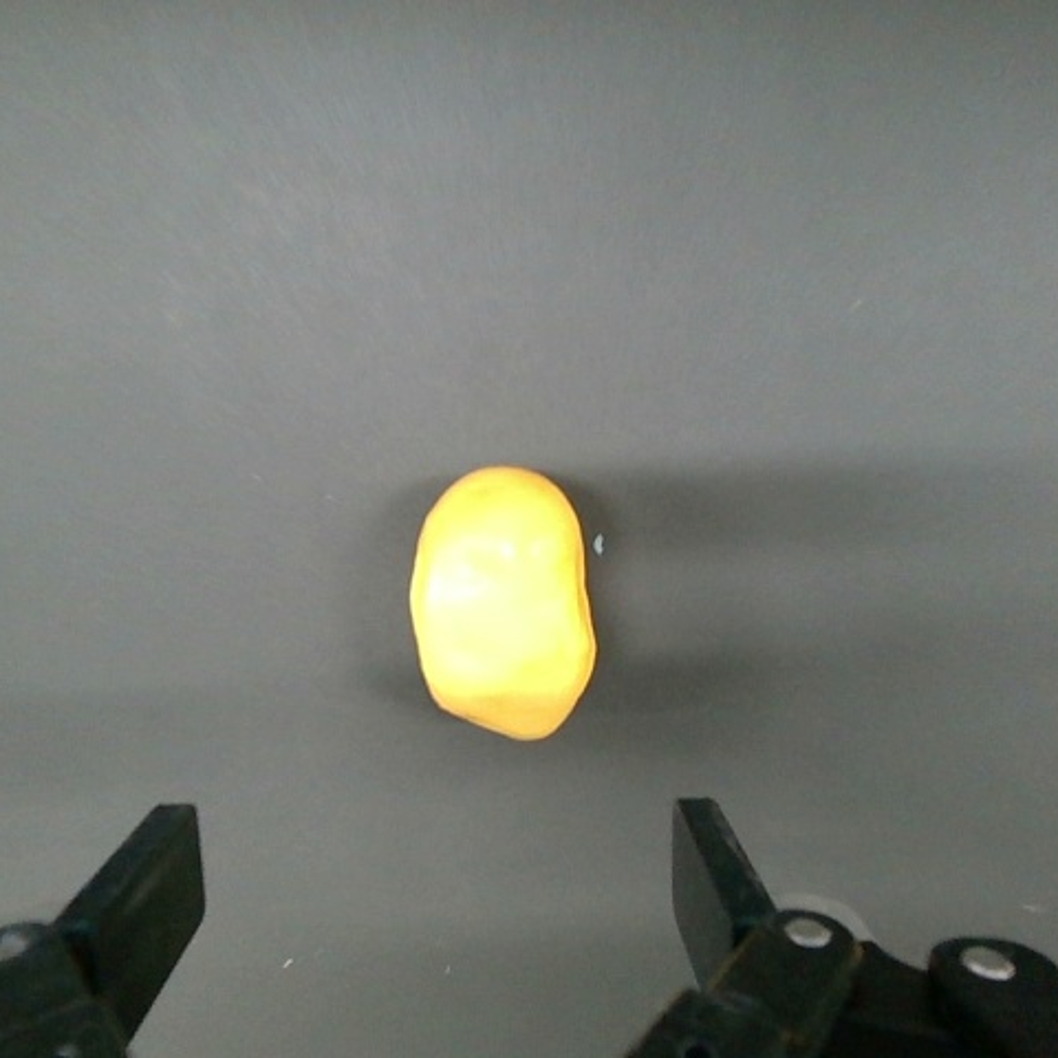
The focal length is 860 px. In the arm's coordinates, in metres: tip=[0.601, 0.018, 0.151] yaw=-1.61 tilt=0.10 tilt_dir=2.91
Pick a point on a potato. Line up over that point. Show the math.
Potato: at (503, 602)
Going straight down, the gripper lands at: (468, 669)
Error right in the image ≈ 0.012 m
Error up in the image ≈ 0.021 m
Image right, in the arm's axes = (cos(yaw), sin(yaw)) = (cos(-1.61), sin(-1.61)) = (-0.039, -0.999)
Image up, in the arm's axes = (-sin(yaw), cos(yaw)) = (0.999, -0.039)
Move = error right × image right + error up × image up = 0.012 × (-0.039, -0.999) + 0.021 × (0.999, -0.039) = (0.021, -0.013) m
Target = tip + move = (0.601, 0.018) + (0.021, -0.013) = (0.622, 0.005) m
Length of the move = √(0.021² + (-0.013)²) = 0.025 m
Lined up before the move (within 0.02 m)? 0.025 ≥ 0.02, so no
